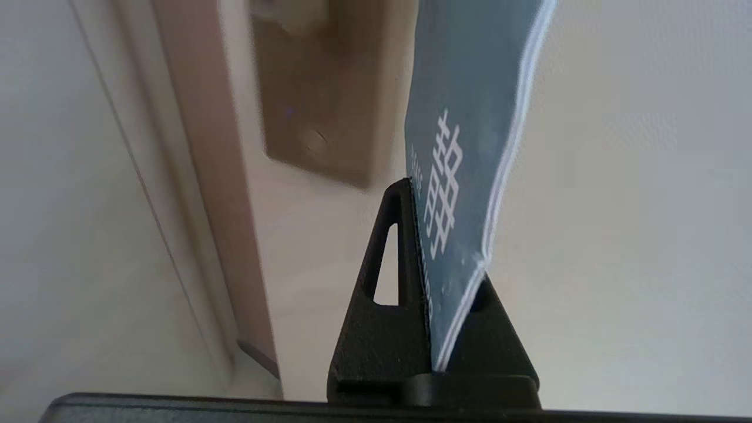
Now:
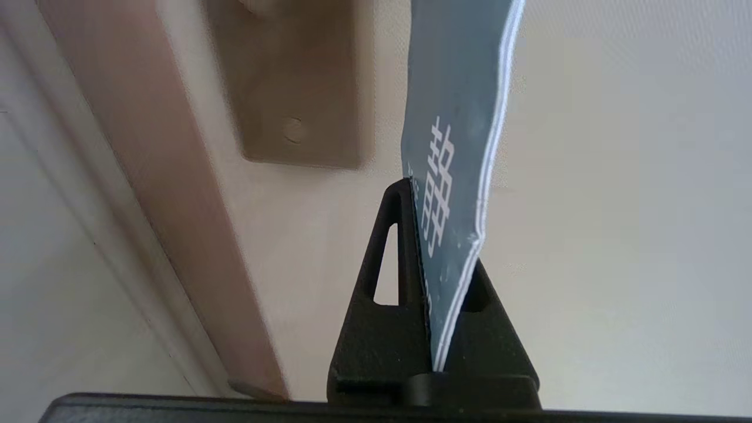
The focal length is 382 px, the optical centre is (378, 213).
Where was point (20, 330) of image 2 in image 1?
[67, 250]
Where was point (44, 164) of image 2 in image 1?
[115, 109]
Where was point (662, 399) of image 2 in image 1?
out of view
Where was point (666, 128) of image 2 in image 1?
[686, 233]
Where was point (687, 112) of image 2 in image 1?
[712, 223]
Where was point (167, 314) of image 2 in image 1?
[195, 265]
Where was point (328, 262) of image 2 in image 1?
[328, 268]
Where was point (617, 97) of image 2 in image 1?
[636, 189]
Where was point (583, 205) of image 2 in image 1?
[583, 285]
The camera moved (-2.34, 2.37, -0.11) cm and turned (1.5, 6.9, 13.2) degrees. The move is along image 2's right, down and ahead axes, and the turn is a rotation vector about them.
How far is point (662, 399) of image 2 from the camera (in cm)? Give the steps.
Match in image 1: out of view, so can't triangulate
Depth ≈ 28.5 cm
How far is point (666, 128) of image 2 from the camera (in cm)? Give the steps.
Match in image 1: (686, 233)
Lens distortion: small
Corrected for the turn = (686, 233) rotated by (-1.5, -6.9, -13.2) degrees = (615, 181)
Parallax in y = 181 - 128 = 53 px
Pixels from centre = 181 - 213 = -32 px
Depth = (focal length × move down - pixels from centre × move ahead) / parallax = (382 × 2.37 - (-32) × (-0.11)) / 53 = (905.34 - 3.52) / 53 = 901.82 / 53 = 17.0 cm
